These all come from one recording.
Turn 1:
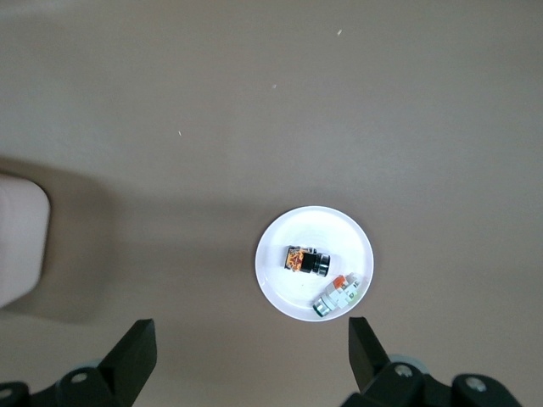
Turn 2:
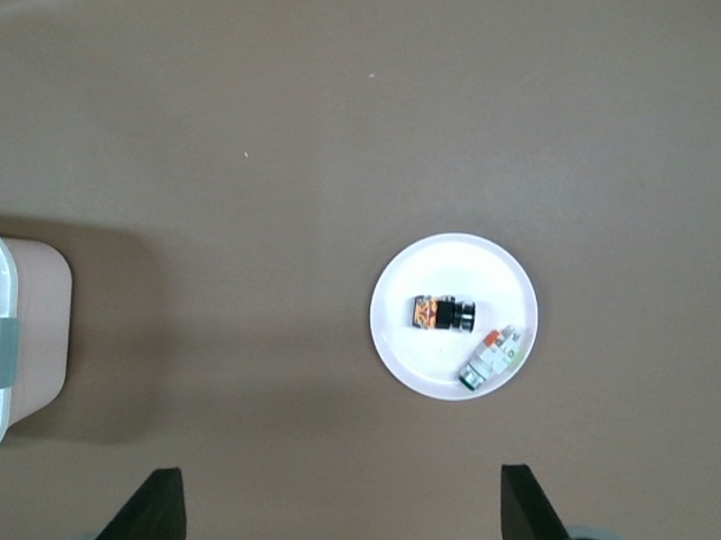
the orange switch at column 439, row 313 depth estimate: 584 mm
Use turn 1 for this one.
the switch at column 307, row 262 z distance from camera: 503 mm
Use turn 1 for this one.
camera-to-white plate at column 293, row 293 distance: 536 mm
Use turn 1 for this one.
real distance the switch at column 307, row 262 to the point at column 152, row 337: 375 mm
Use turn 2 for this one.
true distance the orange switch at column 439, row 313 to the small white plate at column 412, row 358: 65 mm
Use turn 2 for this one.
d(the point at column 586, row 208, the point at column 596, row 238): 36 mm
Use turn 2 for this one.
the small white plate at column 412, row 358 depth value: 612 mm
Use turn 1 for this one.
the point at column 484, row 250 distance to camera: 513 mm
